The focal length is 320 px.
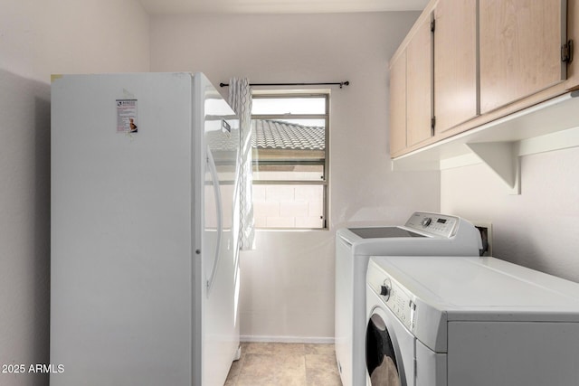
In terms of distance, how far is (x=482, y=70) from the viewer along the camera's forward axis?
1272mm

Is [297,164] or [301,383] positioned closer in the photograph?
[301,383]

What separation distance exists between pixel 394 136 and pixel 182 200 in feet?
5.68

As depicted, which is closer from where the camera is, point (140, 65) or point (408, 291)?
point (408, 291)

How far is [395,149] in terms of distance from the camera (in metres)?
2.50

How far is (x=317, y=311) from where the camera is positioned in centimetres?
270

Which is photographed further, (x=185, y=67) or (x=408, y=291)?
(x=185, y=67)

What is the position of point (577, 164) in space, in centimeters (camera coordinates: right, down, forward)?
(118, -12, 133)

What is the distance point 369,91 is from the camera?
2674 millimetres

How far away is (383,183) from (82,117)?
6.95ft

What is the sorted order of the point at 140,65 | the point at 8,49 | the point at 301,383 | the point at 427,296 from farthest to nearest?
the point at 140,65 → the point at 301,383 → the point at 8,49 → the point at 427,296

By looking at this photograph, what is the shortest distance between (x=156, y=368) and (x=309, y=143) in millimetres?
2028

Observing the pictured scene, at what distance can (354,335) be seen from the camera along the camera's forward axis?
64.4 inches

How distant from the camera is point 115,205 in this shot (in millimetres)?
1500

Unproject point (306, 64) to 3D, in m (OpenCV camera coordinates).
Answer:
(0.14, -1.07, 2.69)

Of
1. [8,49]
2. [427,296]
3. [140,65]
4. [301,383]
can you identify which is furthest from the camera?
[140,65]

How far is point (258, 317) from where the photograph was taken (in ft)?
8.91

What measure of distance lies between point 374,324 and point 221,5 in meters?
2.55

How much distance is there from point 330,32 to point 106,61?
5.62 feet

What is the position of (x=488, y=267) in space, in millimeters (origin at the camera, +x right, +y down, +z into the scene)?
(849, 316, 1372)

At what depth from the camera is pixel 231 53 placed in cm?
271

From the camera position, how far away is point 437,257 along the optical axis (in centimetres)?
160

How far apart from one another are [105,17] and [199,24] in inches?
30.8
